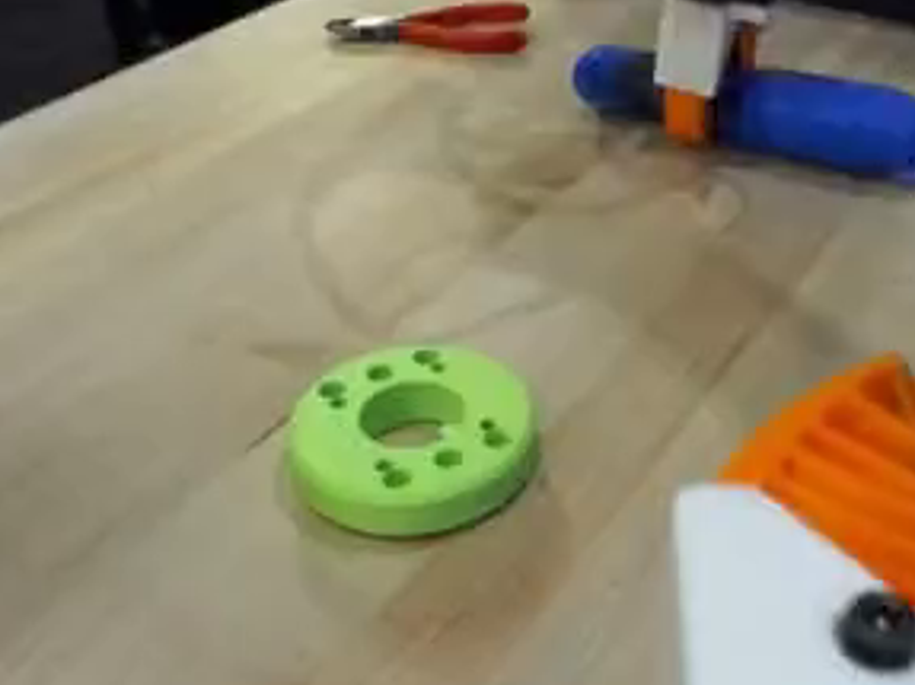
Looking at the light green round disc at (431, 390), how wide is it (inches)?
3.4 inches or so.
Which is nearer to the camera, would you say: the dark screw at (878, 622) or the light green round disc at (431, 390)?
Looks like the dark screw.
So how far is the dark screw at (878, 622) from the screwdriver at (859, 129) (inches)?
19.9 inches or so.
